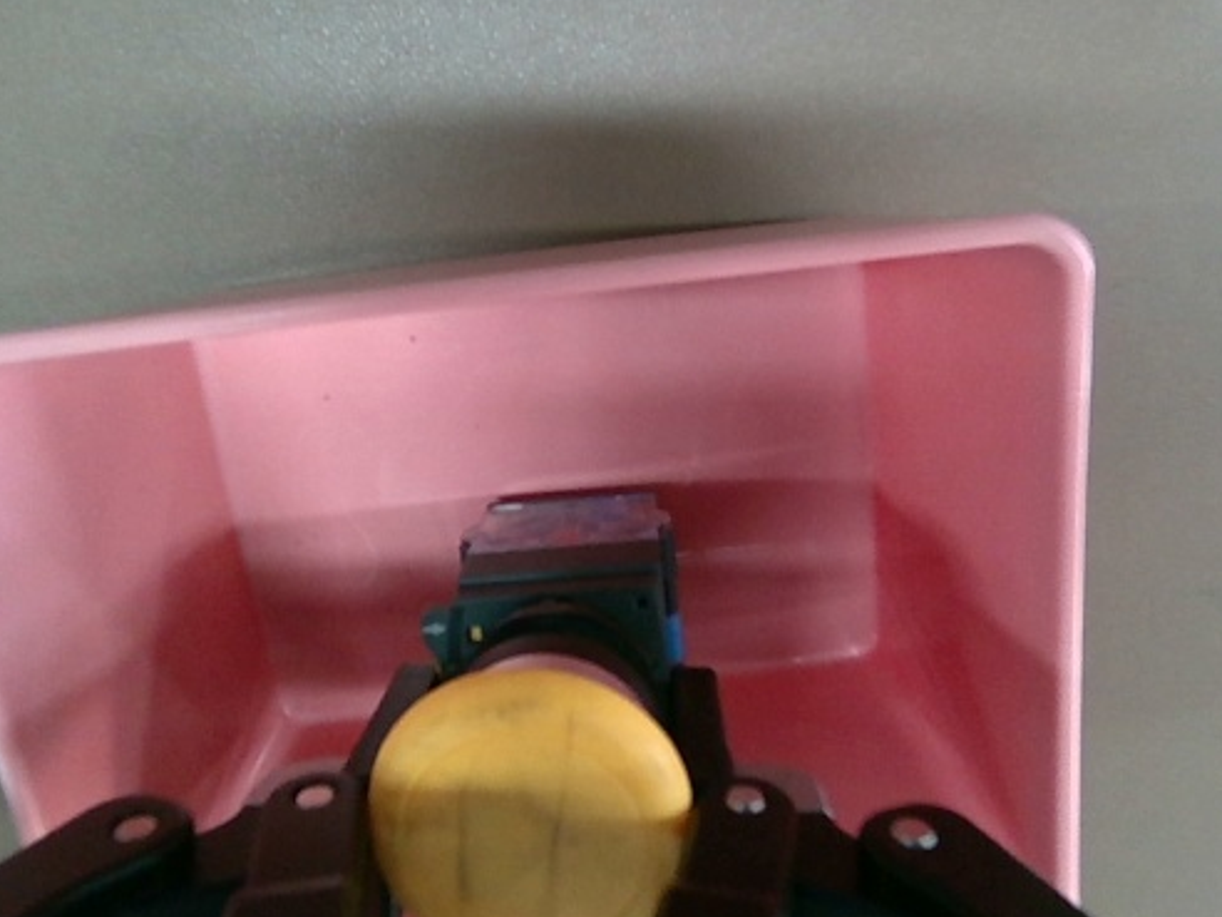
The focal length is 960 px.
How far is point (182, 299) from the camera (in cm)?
17.7
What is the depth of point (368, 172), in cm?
17.3
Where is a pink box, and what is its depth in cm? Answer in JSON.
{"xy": [185, 520], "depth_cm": 16.8}
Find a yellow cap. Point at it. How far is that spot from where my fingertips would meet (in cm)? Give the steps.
Where the fingertips would meet: pixel (561, 727), depth: about 16.4 cm
Yellow cap: pixel (527, 789), depth: about 10.8 cm
Forward = object depth - fingertip depth = 10.8 - 16.4 = -5.6 cm
Right of the fingertips: about 0.0 cm
Down from the fingertips: about -1.3 cm
Total distance = sqrt(forward^2 + right^2 + down^2) = sqrt((-5.6)^2 + 0.0^2 + (-1.3)^2) = 5.7 cm
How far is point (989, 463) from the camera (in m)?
0.14
